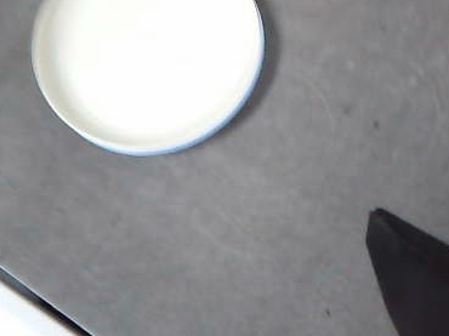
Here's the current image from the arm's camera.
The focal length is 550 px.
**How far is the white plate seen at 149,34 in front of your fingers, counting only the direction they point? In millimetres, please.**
Around 387 mm forward.

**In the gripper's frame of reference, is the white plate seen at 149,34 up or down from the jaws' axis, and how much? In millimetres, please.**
Move the gripper 57 mm down.

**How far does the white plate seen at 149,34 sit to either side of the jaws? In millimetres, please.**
That's 15 mm to the left.

